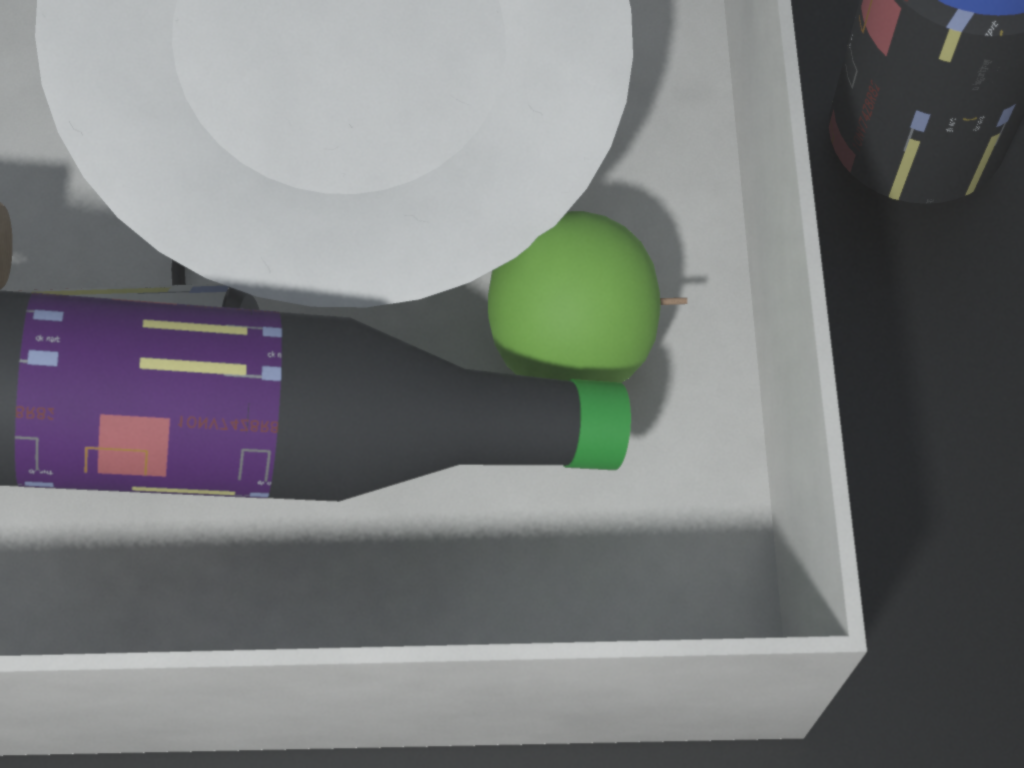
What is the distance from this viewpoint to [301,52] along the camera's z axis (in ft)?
1.72

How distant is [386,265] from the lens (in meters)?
0.50

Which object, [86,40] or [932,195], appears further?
[932,195]

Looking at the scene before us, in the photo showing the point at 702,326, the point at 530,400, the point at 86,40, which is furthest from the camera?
the point at 702,326

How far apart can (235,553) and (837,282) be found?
255mm

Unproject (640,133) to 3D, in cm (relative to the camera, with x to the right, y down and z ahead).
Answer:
(5.3, -10.4, 59.8)

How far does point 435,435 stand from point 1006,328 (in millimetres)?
241

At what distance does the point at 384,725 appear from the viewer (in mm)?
467

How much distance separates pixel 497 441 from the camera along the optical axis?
0.47 metres

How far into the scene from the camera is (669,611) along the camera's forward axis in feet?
1.69

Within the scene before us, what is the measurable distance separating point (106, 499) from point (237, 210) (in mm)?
124

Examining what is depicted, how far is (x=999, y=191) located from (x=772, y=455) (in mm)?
159

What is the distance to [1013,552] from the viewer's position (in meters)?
0.52

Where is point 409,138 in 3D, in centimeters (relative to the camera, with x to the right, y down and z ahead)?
(-3.7, -8.9, 52.2)

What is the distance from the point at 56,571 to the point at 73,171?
17.4 centimetres

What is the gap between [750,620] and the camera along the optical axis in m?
0.51

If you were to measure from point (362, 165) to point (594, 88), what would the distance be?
0.291 ft

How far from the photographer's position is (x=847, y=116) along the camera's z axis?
1.850ft

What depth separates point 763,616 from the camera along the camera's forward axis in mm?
511

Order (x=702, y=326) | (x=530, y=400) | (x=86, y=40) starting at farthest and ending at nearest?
(x=702, y=326)
(x=86, y=40)
(x=530, y=400)

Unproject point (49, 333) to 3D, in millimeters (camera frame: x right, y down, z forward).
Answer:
(-136, -15, 424)

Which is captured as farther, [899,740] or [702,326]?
[702,326]
